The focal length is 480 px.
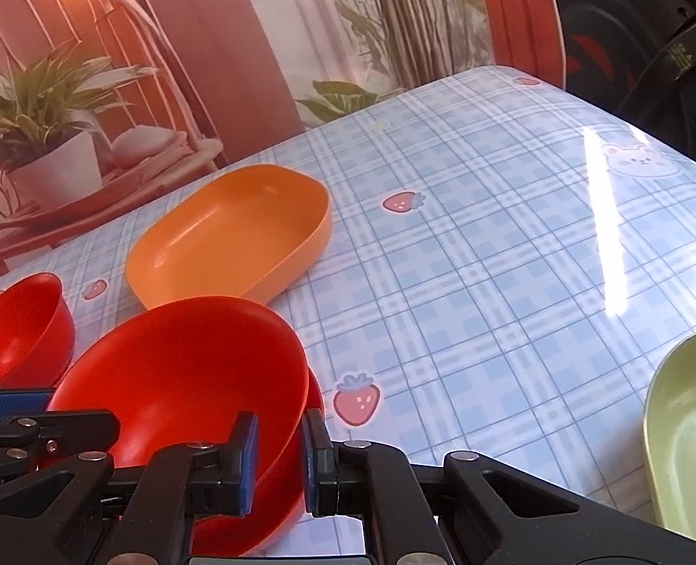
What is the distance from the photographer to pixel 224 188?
0.403 meters

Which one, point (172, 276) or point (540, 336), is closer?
point (540, 336)

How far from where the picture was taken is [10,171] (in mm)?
573

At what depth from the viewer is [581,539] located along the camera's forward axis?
5.8 cm

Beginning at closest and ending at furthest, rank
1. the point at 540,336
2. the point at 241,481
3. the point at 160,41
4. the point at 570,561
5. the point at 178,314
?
the point at 570,561 → the point at 241,481 → the point at 178,314 → the point at 540,336 → the point at 160,41

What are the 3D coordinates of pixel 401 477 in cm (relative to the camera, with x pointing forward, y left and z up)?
(8.1, -1.0, -3.4)

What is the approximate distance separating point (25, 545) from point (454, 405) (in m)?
0.212

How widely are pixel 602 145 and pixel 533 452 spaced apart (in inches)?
10.41

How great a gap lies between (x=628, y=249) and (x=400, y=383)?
0.166 m

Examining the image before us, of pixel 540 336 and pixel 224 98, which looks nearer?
pixel 540 336

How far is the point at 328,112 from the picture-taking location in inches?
26.08

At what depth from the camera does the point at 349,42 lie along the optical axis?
60.0 cm

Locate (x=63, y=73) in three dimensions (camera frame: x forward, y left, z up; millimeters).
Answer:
(513, 353, 275)

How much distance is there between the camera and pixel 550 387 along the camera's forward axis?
0.746 ft

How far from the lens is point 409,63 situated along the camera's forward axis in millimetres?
635

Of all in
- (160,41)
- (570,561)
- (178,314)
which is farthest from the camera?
(160,41)

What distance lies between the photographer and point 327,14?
1.858 feet

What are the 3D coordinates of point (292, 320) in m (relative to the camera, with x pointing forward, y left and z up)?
(0.310, 0.035, -0.024)

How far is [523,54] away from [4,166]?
0.763 meters

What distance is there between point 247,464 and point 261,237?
0.284m

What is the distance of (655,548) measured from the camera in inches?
2.11

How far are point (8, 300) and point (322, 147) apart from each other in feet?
1.064

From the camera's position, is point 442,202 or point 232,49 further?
point 232,49
